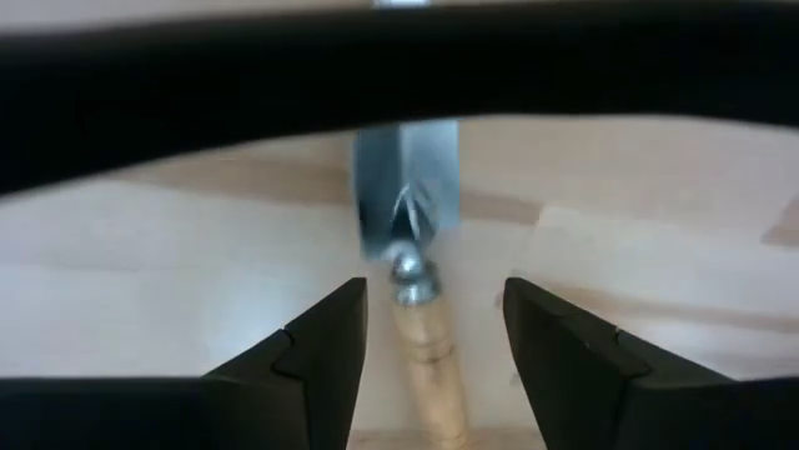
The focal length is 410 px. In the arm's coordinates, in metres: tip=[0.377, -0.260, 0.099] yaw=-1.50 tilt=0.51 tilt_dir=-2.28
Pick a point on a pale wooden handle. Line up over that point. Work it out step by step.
Pale wooden handle: pixel (426, 368)
Where the gripper would land: (403, 238)
Gap right in the picture ≈ 0.005 m
Gap up in the picture ≈ -0.060 m
Picture right, in the arm's axes = (cos(yaw), sin(yaw)) = (cos(-1.50), sin(-1.50)) = (0.071, -0.997)
Picture up, in the arm's axes = (-sin(yaw), cos(yaw)) = (0.997, 0.071)
Move = gap right × picture right + gap up × picture up = 0.005 × (0.071, -0.997) + (-0.060) × (0.997, 0.071) = (-0.059, -0.009) m
New position = tip + move = (0.377, -0.260) + (-0.059, -0.009) = (0.318, -0.269) m
Length of the move = √((-0.059)² + (-0.009)²) = 0.060 m
Already lined up (within 0.02 m)? 0.060 ≥ 0.02, so no
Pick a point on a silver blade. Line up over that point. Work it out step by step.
Silver blade: pixel (402, 188)
Where the gripper would land: (403, 238)
Gap right in the picture ≈ 0.001 m
Gap up in the picture ≈ 0.017 m
Picture right, in the arm's axes = (cos(yaw), sin(yaw)) = (cos(-1.50), sin(-1.50)) = (0.071, -0.997)
Picture up, in the arm's axes = (-sin(yaw), cos(yaw)) = (0.997, 0.071)
Move = gap right × picture right + gap up × picture up = 0.001 × (0.071, -0.997) + 0.017 × (0.997, 0.071) = (0.017, 0.000) m
New position = tip + move = (0.377, -0.260) + (0.017, 0.000) = (0.394, -0.260) m
Length of the move = √(0.017² + 0.000²) = 0.017 m
Already lined up (within 0.02 m)? 0.017 < 0.02, so yes
